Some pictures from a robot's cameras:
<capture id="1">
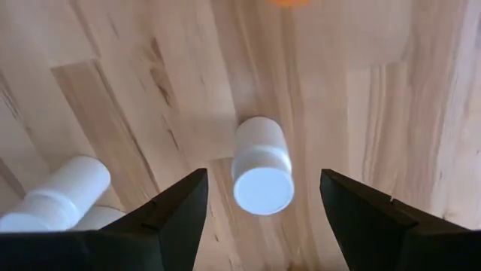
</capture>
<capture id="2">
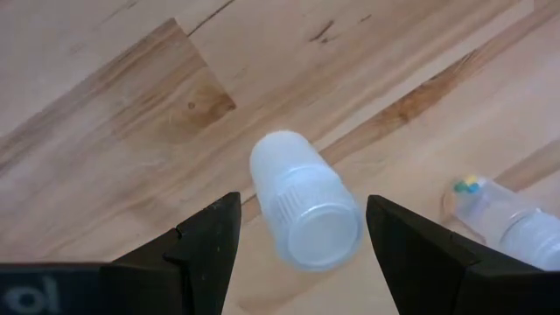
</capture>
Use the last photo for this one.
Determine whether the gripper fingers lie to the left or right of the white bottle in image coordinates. left
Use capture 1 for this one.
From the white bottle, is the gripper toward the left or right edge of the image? right
